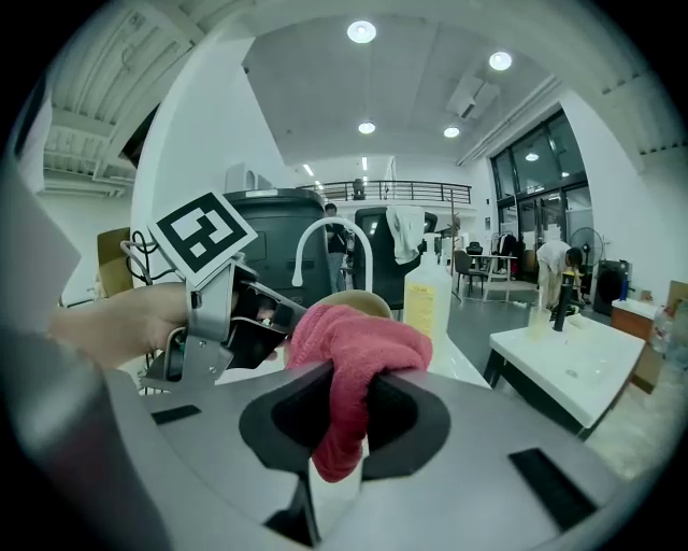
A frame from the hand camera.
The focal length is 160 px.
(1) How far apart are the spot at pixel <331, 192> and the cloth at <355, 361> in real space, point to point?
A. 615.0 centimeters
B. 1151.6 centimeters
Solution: A. 615.0 centimeters
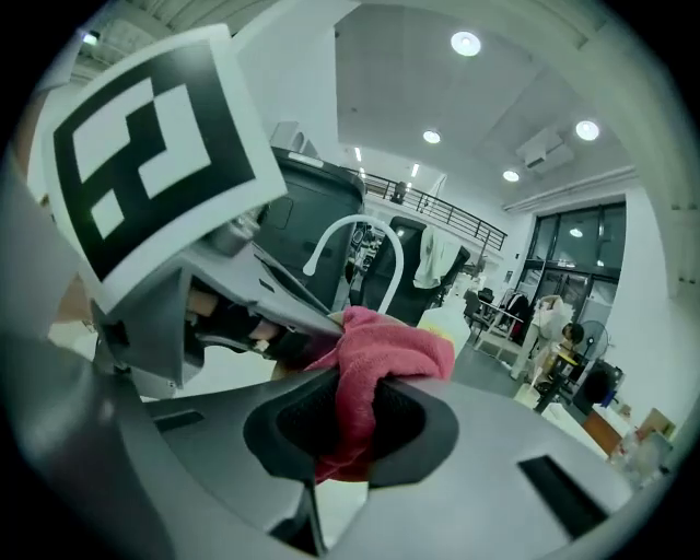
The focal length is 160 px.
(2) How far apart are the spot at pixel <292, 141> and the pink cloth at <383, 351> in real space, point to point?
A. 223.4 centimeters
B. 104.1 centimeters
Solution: A. 223.4 centimeters
